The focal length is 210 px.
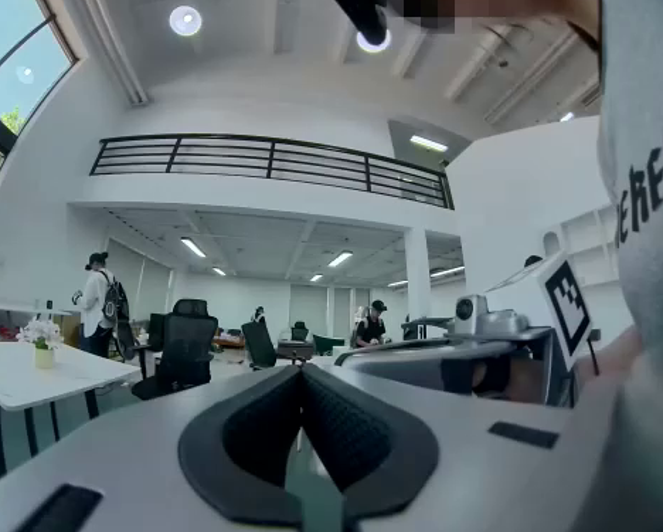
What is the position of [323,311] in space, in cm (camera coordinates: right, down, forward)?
(-23.4, 145.7, 678.0)

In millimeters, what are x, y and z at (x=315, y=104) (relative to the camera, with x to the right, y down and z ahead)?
(-216, -3020, 3429)

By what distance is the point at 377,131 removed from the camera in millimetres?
3740

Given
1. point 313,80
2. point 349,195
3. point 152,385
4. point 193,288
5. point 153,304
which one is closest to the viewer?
point 152,385

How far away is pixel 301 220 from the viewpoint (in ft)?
10.87

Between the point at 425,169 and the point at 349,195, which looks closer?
the point at 349,195

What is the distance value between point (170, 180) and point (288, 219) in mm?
1831

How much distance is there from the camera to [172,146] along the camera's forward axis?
2.54 meters

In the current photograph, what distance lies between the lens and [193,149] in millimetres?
2642

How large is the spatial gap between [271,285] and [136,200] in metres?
4.72

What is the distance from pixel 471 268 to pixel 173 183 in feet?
15.19

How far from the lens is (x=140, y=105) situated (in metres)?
2.52

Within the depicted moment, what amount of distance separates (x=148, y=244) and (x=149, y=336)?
8.145ft

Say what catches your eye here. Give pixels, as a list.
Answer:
- white table (17, 370)

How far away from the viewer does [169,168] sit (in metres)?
2.48

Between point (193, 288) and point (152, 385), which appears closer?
point (152, 385)

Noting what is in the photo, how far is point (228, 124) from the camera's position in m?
2.95

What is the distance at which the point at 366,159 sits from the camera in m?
3.40
